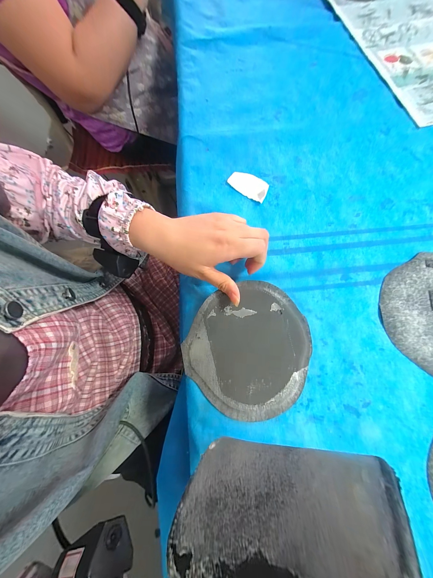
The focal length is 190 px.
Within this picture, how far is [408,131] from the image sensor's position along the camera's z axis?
0.317 meters

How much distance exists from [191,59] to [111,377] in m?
0.588

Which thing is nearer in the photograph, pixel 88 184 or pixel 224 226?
pixel 224 226

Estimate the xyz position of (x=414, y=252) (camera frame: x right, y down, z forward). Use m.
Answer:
(0.269, -0.050, 0.262)

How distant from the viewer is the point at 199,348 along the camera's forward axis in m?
0.229

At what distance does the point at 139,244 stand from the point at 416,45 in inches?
25.78

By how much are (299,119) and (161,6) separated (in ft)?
1.666

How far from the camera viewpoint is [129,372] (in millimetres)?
331

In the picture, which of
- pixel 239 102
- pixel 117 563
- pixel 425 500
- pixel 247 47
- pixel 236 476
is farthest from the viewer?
pixel 247 47

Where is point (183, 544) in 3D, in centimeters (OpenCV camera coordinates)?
(-1.5, 11.2, 8.5)

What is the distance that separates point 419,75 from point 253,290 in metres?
0.528

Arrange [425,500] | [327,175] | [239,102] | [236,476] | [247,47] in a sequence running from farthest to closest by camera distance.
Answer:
[247,47] > [239,102] > [327,175] > [425,500] > [236,476]

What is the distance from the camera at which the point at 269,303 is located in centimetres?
22.3

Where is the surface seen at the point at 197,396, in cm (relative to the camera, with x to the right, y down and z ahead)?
(-2.2, 12.2, 22.0)

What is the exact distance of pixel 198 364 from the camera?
0.746 ft

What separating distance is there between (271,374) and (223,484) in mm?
137

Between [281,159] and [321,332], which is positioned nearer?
[321,332]

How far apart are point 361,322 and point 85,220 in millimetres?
366

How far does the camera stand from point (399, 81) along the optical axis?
34.8cm

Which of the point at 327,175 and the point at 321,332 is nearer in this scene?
the point at 321,332

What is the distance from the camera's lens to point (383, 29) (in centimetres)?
38.5

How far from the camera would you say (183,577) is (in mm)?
79

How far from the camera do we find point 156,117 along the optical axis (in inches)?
22.36
